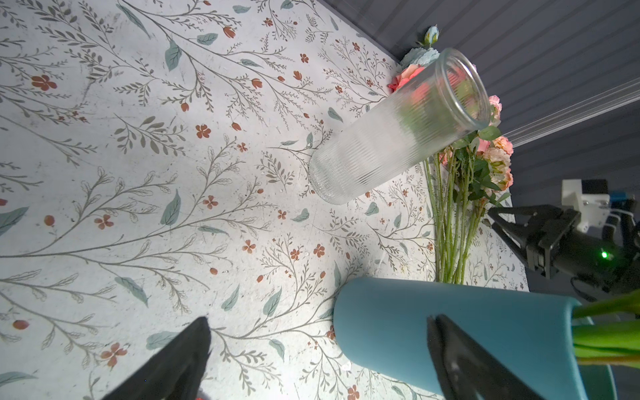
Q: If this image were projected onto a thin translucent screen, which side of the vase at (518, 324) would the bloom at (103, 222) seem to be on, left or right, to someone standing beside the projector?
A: Left.
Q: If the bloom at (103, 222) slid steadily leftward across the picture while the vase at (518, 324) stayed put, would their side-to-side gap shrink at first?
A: No.
